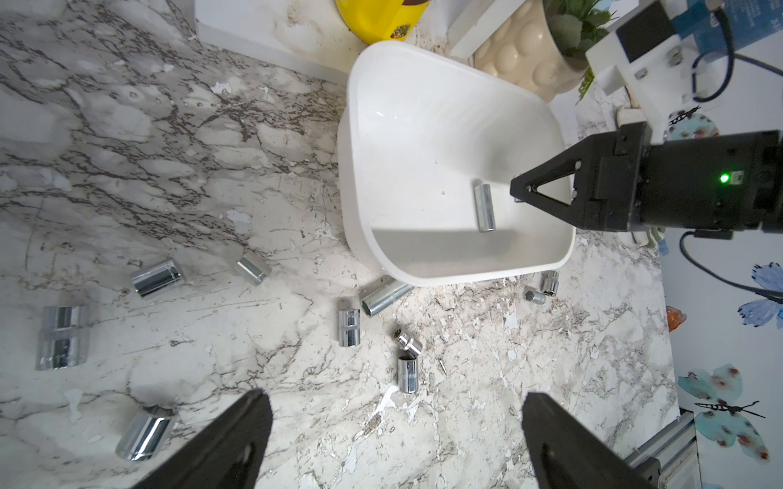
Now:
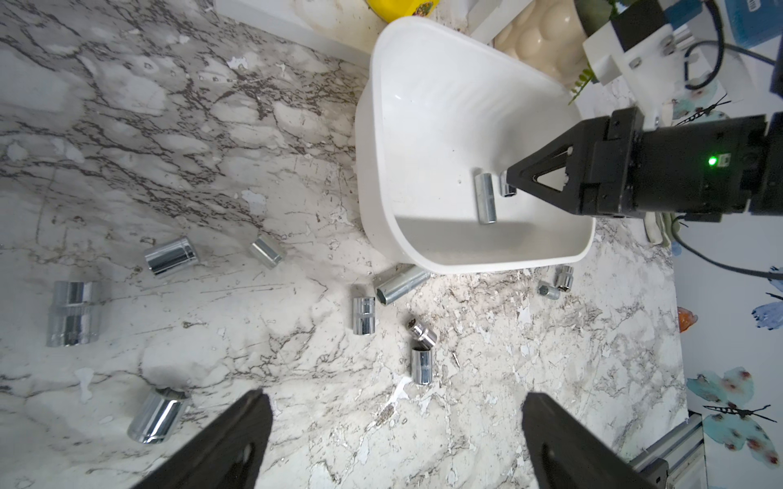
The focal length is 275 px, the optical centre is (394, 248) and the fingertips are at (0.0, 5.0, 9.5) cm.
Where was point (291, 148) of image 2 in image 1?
[275, 168]
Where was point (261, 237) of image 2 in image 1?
[246, 255]
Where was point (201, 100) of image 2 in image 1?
[186, 125]
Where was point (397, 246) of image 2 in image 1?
[376, 260]
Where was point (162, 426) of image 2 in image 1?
[150, 443]
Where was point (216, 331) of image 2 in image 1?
[203, 348]
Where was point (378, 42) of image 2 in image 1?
[356, 64]
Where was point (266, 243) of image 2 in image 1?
[250, 261]
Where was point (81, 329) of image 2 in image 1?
[70, 351]
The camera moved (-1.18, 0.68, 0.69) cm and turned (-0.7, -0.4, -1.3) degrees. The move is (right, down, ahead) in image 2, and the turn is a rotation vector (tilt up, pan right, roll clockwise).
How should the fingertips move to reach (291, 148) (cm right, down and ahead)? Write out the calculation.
Same point in image 1: (275, 168)
Lens distortion: small, but non-square pixels can throw off triangulation
Estimated depth ≈ 20.1 cm
Right of the camera ≈ -7.6 cm
Down from the camera ≈ -6.9 cm
Offset = (right, down, depth) - fingertips = (-7.6, -6.9, 20.1) - (0.0, 5.0, 9.5) = (-7.6, -11.9, 10.6) cm
Between the fingers? no
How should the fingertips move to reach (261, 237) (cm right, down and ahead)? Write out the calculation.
Same point in image 1: (246, 255)
Lens distortion: small
Corrected for the turn = (246, 255) rotated by (0.7, 0.4, 1.3) degrees = (248, 248)
Parallax in x = 248 - 261 = -13 px
Pixels from centre = 248 - 394 = -146 px
Depth = (focal length · move right - pixels from centre · move ahead) / parallax = (275 · (-1.18) - (-146) · 0.69) / (-13) = (-324.5 - (-100.74)) / (-13) = -223.76 / (-13) = 17.2 cm
Right of the camera = (x - centre x) · depth / focal length = (261 - 394) · 17.2 / 275 = -8.3 cm
Down from the camera = (y - centre y) · depth / focal length = (237 - 248) · 17.2 / 275 = -0.7 cm
Offset = (right, down, depth) - fingertips = (-8.3, -0.7, 17.2) - (0.0, 5.0, 9.5) = (-8.3, -5.7, 7.7) cm
Between the fingers? no
